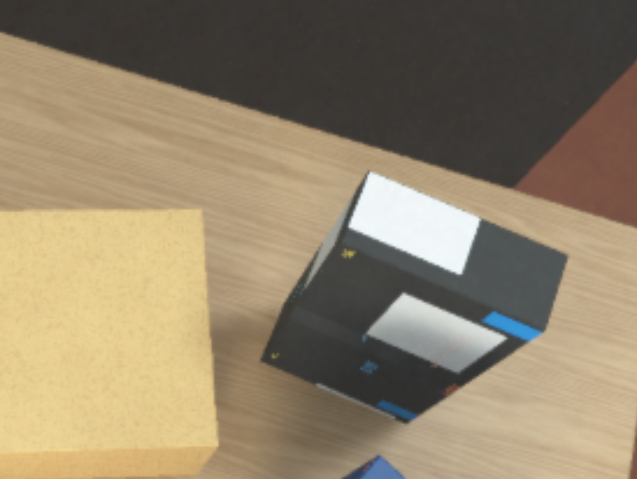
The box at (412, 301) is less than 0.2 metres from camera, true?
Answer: no
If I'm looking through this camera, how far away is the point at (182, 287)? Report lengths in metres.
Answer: 0.507 metres
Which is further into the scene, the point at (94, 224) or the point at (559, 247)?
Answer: the point at (559, 247)
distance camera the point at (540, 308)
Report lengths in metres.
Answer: 0.439 metres
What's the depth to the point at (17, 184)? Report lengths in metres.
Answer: 0.594 metres
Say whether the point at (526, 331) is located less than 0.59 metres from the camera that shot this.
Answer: yes
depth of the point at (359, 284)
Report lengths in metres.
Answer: 0.457 metres
